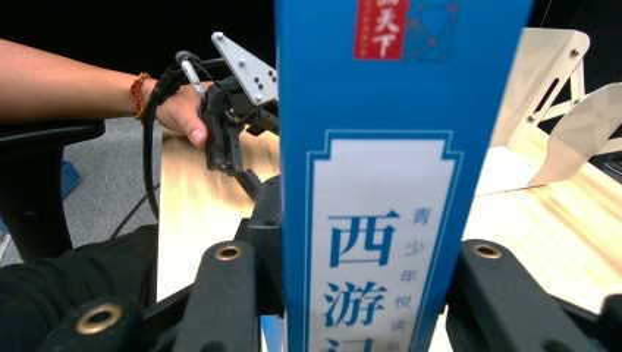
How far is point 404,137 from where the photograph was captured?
51 mm

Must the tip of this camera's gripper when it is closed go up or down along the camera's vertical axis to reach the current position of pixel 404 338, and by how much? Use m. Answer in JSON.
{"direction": "down", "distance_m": 0.031}

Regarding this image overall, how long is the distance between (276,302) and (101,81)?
37.3 centimetres

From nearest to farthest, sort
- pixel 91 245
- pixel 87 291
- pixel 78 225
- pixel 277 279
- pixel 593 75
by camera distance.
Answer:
1. pixel 277 279
2. pixel 87 291
3. pixel 91 245
4. pixel 78 225
5. pixel 593 75

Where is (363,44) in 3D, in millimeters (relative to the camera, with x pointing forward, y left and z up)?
(45, -7, 18)

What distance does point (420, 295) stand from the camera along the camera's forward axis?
2.69 inches

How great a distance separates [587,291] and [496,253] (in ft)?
1.116

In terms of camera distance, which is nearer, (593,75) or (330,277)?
(330,277)

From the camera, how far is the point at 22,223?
40.7cm

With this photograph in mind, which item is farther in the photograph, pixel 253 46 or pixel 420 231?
pixel 253 46

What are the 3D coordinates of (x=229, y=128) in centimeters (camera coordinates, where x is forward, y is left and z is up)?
(33.4, 8.5, 5.0)

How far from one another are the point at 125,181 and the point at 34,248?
806 millimetres

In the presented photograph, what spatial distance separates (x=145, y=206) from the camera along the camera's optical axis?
109.2 centimetres

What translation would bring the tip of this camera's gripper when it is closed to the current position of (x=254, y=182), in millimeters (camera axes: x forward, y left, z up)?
(224, 68, -1)

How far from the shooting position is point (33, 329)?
264 millimetres

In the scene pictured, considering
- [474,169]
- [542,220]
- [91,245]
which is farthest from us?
[542,220]

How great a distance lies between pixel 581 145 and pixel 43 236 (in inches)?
26.84

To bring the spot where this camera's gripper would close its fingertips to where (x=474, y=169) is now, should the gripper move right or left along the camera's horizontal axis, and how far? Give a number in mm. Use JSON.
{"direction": "right", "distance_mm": 20}

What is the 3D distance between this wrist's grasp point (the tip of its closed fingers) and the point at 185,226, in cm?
25.2

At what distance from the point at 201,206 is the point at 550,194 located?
43.5 centimetres

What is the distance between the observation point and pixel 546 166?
365 mm

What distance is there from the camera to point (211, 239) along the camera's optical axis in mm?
312

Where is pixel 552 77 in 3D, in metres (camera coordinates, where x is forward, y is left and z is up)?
(0.407, -0.311, 0.127)

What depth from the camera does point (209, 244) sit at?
30.8 cm

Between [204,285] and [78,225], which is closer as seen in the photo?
[204,285]

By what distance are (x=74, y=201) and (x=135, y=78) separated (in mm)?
957

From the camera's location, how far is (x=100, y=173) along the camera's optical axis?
3.911 feet
